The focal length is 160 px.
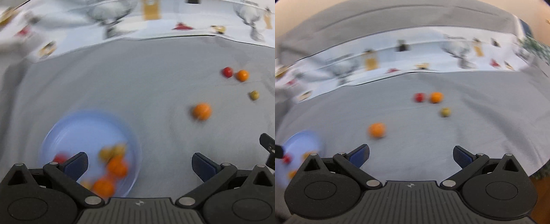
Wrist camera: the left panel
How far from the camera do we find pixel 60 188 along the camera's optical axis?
0.218ft

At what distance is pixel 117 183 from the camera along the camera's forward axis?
0.259 metres

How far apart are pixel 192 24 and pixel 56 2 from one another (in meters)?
0.496

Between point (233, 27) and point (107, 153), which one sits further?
point (233, 27)

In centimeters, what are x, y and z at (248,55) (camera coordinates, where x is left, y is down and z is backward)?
(-39.5, -20.7, -44.7)

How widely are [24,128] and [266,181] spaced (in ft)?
1.413

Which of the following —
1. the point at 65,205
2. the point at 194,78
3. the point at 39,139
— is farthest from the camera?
the point at 194,78

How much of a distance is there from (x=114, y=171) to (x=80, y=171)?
0.471 ft

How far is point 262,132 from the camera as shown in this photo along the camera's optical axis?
30.3 centimetres

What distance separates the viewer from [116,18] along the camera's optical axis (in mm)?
510

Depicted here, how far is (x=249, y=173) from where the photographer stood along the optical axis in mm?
73

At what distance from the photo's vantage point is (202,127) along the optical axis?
0.321 m

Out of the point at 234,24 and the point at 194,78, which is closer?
the point at 194,78

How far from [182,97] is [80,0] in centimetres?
46.1

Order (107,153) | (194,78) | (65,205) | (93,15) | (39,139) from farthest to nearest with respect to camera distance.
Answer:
(93,15)
(194,78)
(39,139)
(107,153)
(65,205)

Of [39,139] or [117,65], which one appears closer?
[39,139]

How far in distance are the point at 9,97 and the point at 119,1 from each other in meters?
0.460

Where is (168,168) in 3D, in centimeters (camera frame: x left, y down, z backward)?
(-5.6, 10.4, -27.8)

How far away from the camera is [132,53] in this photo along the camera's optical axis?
0.437m

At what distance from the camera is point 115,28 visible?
0.507m

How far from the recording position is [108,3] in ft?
1.498

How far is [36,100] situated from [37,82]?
0.068 m

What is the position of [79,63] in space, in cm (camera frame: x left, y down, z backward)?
(16.6, -14.1, -42.3)
